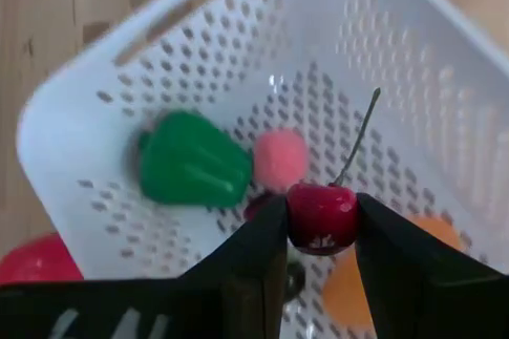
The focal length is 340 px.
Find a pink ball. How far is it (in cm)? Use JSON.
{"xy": [283, 159], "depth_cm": 17.1}
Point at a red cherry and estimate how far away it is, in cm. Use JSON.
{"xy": [322, 216], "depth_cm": 9.4}
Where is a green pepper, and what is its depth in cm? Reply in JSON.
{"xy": [192, 161], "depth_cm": 15.9}
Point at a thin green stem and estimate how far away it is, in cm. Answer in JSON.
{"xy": [361, 134], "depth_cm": 19.1}
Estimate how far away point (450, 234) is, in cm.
16.0
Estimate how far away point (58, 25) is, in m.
0.225
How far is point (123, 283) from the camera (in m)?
0.035
